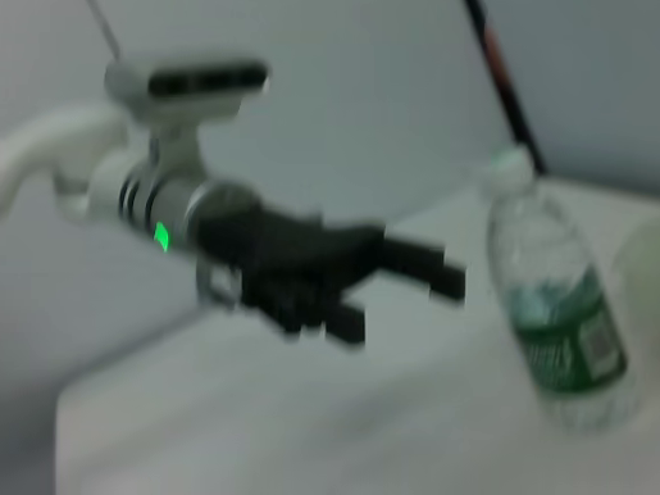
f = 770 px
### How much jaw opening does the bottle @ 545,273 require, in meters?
0.055 m

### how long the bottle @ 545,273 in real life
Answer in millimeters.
172 mm

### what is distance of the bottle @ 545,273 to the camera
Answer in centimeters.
43.5 cm

